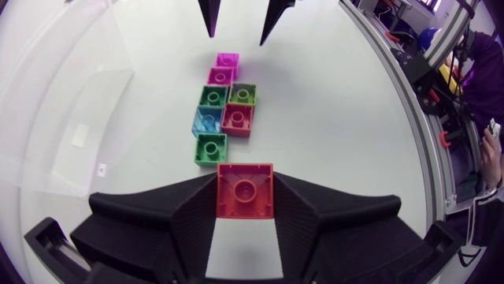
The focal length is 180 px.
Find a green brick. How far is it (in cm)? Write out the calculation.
Location: (210, 155)
Endpoints: (195, 149), (226, 149)
Span in the image = 226 − 195 = 31 px
Real span ≈ 3.3 cm
Distance from the camera = focal length × real span ÷ span in the image = 180 × 3.3 ÷ 31 = 19.2 cm
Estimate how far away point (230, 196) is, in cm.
9.7
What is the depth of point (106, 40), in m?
0.166
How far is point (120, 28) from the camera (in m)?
0.343
